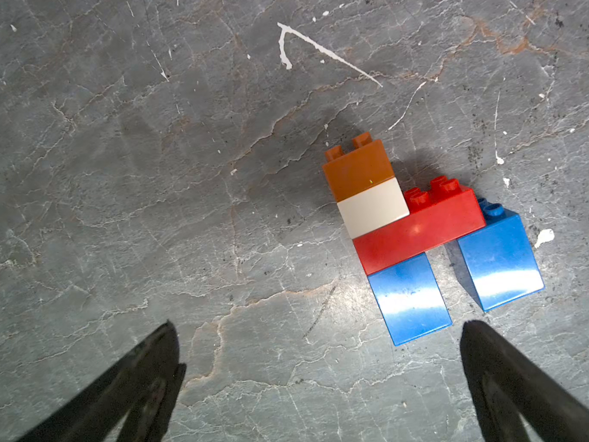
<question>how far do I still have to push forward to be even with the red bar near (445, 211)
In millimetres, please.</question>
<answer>57 millimetres.</answer>
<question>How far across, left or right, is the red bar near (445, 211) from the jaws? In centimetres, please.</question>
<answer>Right: 5.9 centimetres.</answer>
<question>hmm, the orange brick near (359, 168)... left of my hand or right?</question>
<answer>Right.</answer>
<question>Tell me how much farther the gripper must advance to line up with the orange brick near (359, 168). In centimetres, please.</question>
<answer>6.6 centimetres.</answer>
